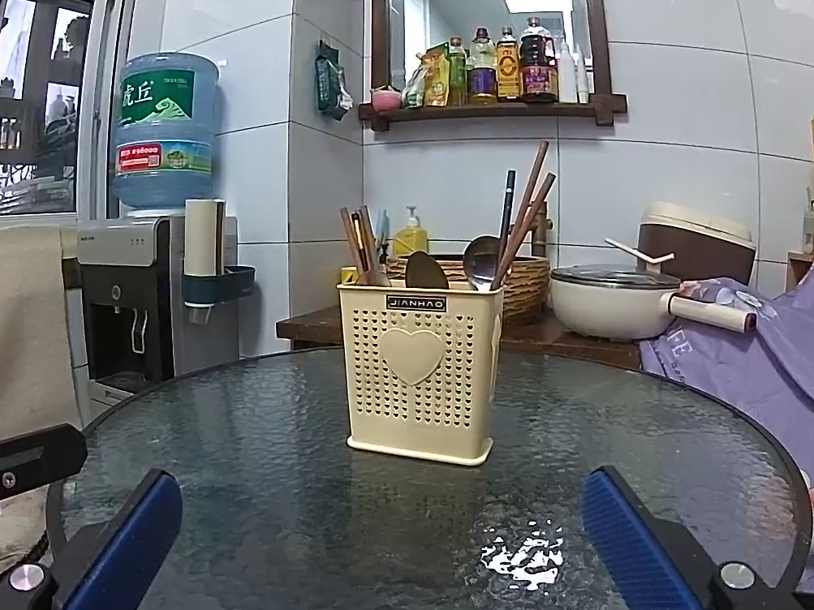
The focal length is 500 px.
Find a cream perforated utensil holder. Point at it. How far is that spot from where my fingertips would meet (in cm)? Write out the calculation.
Where the fingertips would meet: at (384, 463), depth ≈ 12.9 cm
Cream perforated utensil holder: at (418, 349), depth ≈ 42.5 cm
Ahead = object depth - fingertip depth = 42.5 - 12.9 = 29.6 cm
Right of the fingertips ≈ 3.1 cm
Down from the fingertips ≈ -1.7 cm
Straight-line distance = √(ahead² + right² + down²) = √(29.6² + 3.1² + (-1.7)²) = 29.8 cm
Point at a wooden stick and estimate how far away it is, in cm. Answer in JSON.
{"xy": [517, 242], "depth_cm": 41.9}
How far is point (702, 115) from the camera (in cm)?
106.8
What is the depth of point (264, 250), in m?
1.211
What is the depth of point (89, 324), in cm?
112.3
